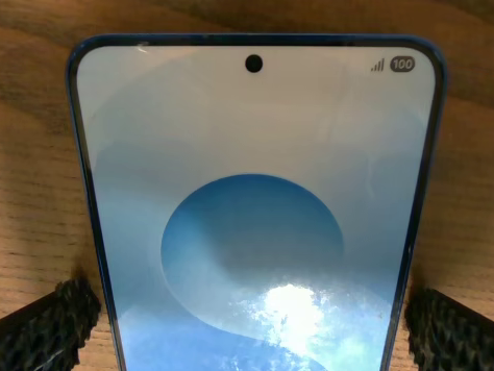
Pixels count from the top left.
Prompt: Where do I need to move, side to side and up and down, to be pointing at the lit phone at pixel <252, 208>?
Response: Right by 2 mm and up by 34 mm.

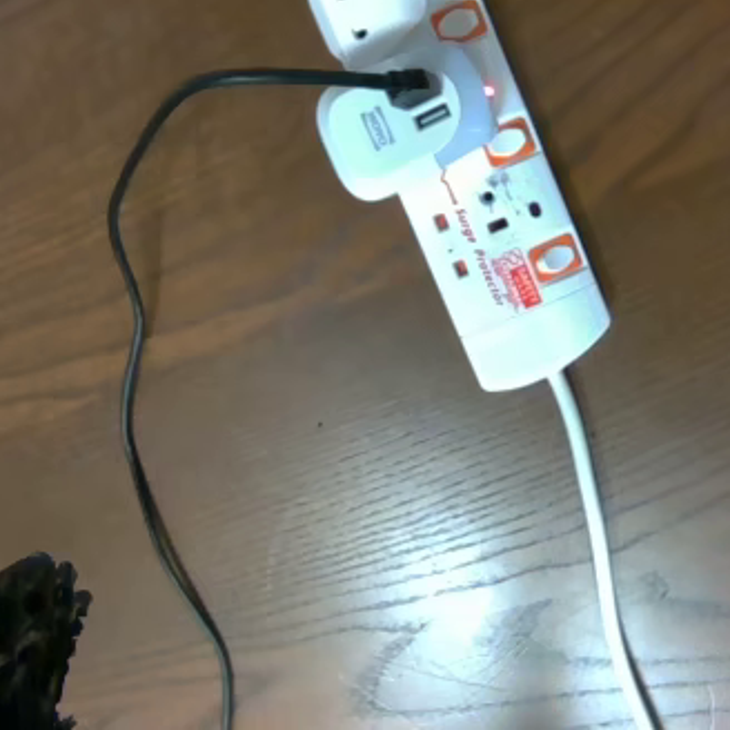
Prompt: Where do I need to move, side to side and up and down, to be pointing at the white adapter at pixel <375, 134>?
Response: Left by 12 mm and up by 22 mm.

